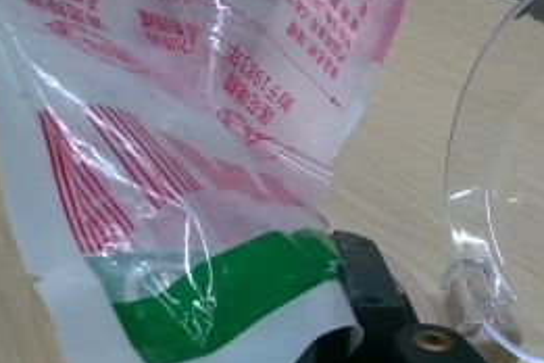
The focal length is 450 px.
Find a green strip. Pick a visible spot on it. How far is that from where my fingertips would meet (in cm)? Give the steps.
Where the fingertips would meet: pixel (326, 274), depth ≈ 11.2 cm
Green strip: pixel (182, 322), depth ≈ 6.8 cm
Forward = object depth - fingertip depth = 6.8 - 11.2 = -4.4 cm
Right of the fingertips ≈ -2.5 cm
Down from the fingertips ≈ 0.4 cm
Total distance = √(forward² + right² + down²) = √((-4.4)² + (-2.5)² + 0.4²) = 5.1 cm
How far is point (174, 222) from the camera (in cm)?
7.4
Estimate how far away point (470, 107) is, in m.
0.122
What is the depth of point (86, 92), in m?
0.074
